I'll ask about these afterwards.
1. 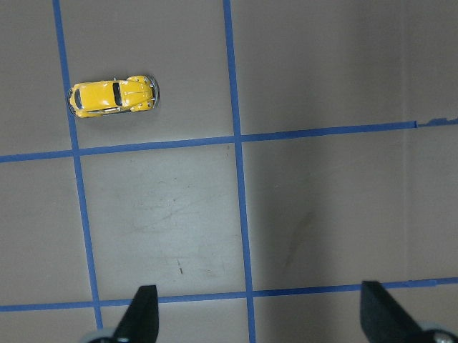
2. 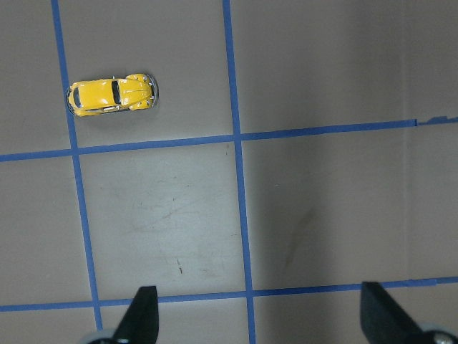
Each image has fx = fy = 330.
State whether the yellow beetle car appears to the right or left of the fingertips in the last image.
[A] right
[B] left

[B] left

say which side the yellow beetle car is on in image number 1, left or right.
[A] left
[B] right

[A] left

